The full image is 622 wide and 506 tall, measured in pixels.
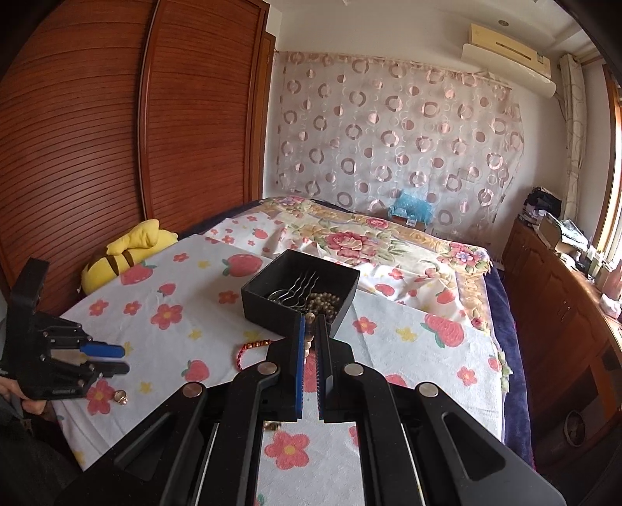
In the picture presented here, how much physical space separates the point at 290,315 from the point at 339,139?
6.694ft

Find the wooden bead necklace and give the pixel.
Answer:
(308, 343)

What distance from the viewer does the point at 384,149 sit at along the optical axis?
1.827m

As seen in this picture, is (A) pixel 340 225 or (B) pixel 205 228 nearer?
(B) pixel 205 228

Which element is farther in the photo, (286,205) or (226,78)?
(286,205)

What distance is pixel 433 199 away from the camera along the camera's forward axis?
1840 millimetres

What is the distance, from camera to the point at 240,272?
0.429 metres

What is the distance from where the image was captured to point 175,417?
0.051 meters

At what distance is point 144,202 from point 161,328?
2.525 feet

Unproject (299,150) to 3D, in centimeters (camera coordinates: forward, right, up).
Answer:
(213.7, -10.2, 107.3)

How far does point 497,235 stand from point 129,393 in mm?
2416

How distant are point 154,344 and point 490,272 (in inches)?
55.51

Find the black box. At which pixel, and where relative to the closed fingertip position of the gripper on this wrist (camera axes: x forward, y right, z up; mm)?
(272,311), offset (164, -48, -26)

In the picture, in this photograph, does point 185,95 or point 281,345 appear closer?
point 281,345

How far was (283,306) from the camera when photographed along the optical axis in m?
0.281

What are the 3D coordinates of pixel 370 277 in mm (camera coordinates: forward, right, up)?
(932, 239, -60)

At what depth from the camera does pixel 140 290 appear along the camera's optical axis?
350mm

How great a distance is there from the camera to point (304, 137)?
2.055 metres

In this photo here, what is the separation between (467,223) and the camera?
1733mm
